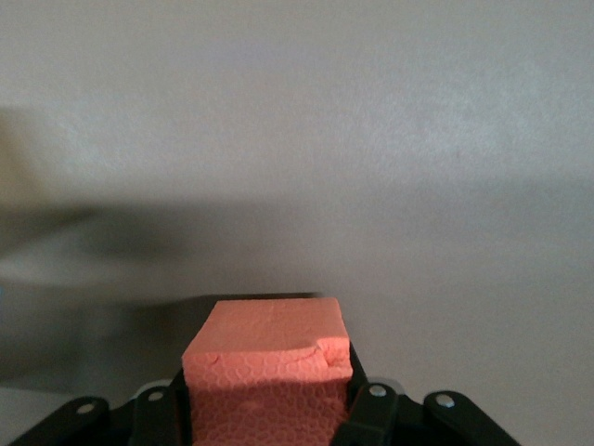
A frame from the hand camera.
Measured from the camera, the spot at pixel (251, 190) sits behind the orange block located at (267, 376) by 6.4 centimetres.
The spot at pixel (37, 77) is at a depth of 18.0 centimetres.
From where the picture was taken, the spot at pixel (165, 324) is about 19.6 centimetres away.
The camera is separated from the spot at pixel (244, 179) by 18.8 centimetres.
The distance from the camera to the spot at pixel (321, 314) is 16.3 centimetres.
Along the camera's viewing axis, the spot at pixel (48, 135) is 18.4 centimetres out.
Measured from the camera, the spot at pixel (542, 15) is 17.8 centimetres away.
